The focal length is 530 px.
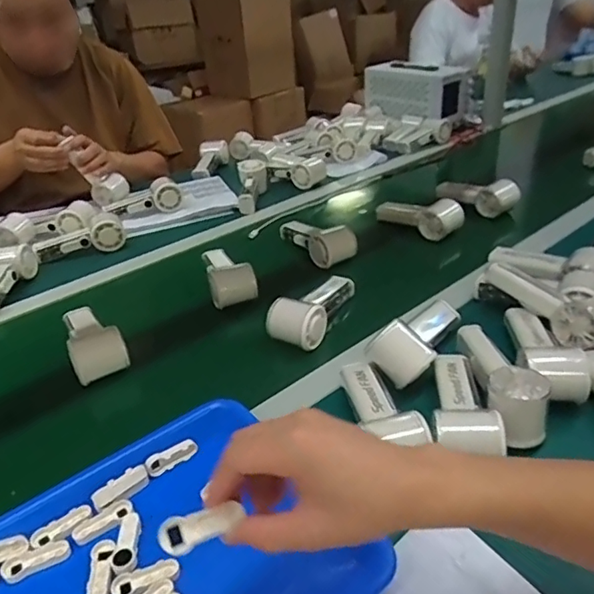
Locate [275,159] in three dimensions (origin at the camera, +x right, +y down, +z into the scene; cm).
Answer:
(-4.7, -30.5, 118.3)

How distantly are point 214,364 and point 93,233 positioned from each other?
1.256 ft

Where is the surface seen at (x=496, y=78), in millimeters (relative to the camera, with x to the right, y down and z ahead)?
(501, -549, 1339)

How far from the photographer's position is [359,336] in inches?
37.09

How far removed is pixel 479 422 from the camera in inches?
18.15

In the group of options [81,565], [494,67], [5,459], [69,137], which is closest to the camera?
[81,565]

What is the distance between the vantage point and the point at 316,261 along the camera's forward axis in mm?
833

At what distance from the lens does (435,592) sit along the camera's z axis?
1.312ft

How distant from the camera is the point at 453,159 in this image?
1338mm

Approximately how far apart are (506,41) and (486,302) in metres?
0.87

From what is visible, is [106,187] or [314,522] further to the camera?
[106,187]

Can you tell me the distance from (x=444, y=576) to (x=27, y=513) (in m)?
0.35

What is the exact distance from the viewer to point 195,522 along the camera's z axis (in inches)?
12.65

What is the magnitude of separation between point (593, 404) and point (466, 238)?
0.44m

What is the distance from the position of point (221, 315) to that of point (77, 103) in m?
0.75

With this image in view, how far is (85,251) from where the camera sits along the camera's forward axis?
0.93 metres

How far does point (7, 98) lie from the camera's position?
1114mm

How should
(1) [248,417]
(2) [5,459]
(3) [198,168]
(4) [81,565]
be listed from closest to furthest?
1. (4) [81,565]
2. (1) [248,417]
3. (2) [5,459]
4. (3) [198,168]

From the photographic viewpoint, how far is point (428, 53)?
1835 millimetres

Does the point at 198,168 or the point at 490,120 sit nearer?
the point at 198,168

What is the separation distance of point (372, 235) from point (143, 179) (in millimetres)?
574

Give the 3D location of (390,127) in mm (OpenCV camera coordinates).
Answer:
(233, -425, 1334)

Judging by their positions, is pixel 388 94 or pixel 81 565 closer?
pixel 81 565
